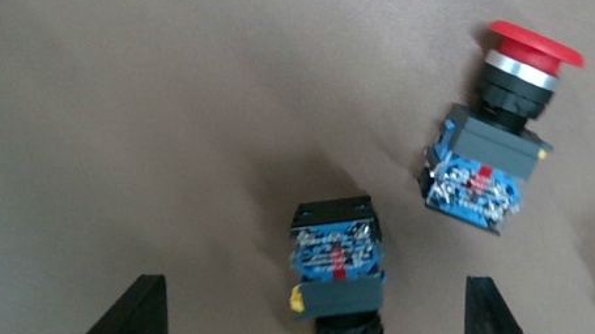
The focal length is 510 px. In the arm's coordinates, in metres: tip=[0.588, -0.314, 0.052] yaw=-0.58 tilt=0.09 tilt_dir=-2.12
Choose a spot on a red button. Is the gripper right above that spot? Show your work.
Red button: pixel (343, 300)
Going straight down, the gripper lands at: (322, 239)
Gap right in the image: about 0.008 m
Gap up in the image: about -0.025 m
Image right, in the arm's axes = (cos(yaw), sin(yaw)) = (cos(-0.58), sin(-0.58)) = (0.836, -0.548)
Image up, in the arm's axes = (-sin(yaw), cos(yaw)) = (0.548, 0.836)
Move = gap right * image right + gap up * image up = 0.008 * (0.836, -0.548) + (-0.025) * (0.548, 0.836) = (-0.007, -0.025) m
Target = tip + move = (0.588, -0.314) + (-0.007, -0.025) = (0.581, -0.339) m
Distance to move = sqrt((-0.007)^2 + (-0.025)^2) = 0.026 m
Lined up (within 0.02 m)? 0.026 >= 0.02, so no
